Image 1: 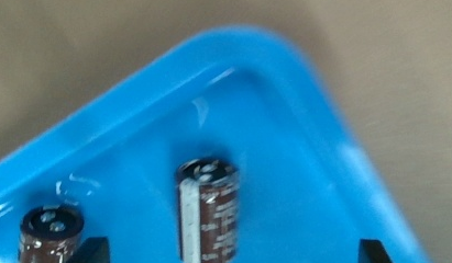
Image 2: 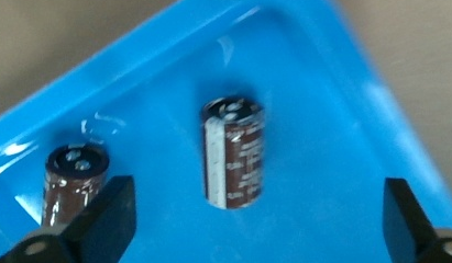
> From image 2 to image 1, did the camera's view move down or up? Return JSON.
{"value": "up"}
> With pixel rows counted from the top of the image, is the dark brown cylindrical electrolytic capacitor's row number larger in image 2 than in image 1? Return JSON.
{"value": "no"}
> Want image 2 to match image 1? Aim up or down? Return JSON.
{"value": "up"}
